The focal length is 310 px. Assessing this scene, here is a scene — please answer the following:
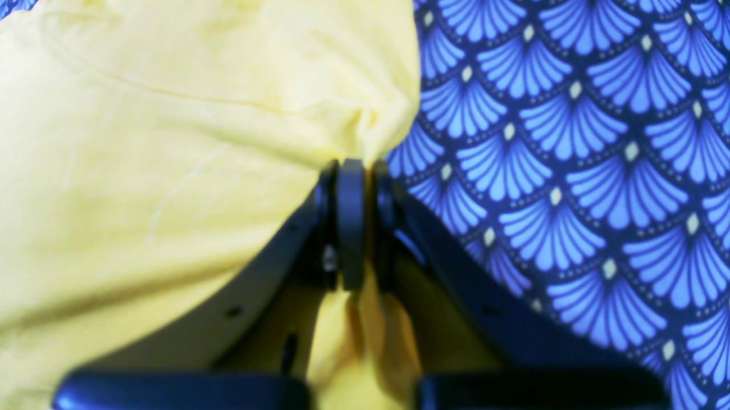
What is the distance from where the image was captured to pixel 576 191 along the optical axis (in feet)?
0.380

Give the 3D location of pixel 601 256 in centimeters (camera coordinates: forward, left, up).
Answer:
(11.0, -8.4, -1.8)

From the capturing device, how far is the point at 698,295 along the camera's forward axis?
103mm

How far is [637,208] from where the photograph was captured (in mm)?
111

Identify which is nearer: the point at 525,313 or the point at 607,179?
the point at 525,313

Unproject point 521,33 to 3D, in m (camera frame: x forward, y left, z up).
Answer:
(0.130, -0.065, 0.072)

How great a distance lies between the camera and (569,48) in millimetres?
125

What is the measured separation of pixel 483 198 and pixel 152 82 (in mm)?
156

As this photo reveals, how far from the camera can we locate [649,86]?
0.117 meters

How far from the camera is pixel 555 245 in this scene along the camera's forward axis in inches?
4.49

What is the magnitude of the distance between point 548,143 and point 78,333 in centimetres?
20.7

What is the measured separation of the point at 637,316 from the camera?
105mm

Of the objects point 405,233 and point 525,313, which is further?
point 405,233

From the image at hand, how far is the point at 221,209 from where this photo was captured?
129 mm

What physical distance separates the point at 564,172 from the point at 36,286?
0.219m

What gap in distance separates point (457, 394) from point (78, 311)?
0.536 feet

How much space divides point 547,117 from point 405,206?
7.7cm

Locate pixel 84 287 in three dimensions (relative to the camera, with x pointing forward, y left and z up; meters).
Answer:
(0.128, 0.117, -0.034)

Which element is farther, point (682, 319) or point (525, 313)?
point (682, 319)

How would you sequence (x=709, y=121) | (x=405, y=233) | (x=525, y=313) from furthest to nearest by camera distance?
(x=709, y=121) → (x=405, y=233) → (x=525, y=313)

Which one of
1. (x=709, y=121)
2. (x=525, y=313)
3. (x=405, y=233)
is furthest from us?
(x=709, y=121)

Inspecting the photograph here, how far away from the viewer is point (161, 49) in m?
0.147

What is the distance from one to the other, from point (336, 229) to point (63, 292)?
125 millimetres
